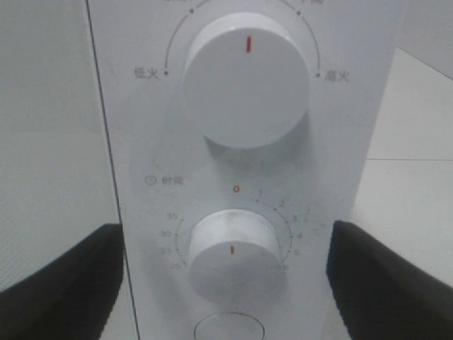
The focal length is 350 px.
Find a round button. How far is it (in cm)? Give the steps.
Position in the image: (228, 329)
Endpoints: (196, 325), (262, 325)
Size in the image = 262 − 196 = 66 px
Physical size ≈ 3.3 cm
Depth = focal length × physical size ÷ size in the image = 350 × 3.3 ÷ 66 = 17.5 cm
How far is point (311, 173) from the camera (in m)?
0.132
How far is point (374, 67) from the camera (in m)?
0.114
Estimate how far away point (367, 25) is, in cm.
10.8
